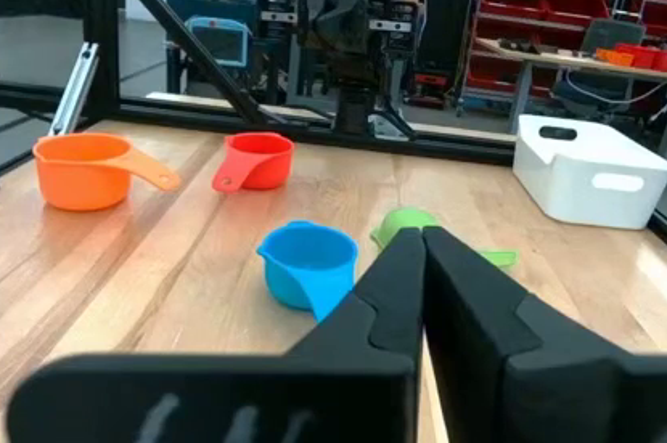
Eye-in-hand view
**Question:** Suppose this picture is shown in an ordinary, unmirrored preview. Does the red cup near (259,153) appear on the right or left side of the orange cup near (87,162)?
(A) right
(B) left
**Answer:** A

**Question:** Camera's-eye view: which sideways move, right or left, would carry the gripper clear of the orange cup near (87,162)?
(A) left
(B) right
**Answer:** B

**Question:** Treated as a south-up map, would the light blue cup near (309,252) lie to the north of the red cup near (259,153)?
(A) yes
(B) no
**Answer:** A

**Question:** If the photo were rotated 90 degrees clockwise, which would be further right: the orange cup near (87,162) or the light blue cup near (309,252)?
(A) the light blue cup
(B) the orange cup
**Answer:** B

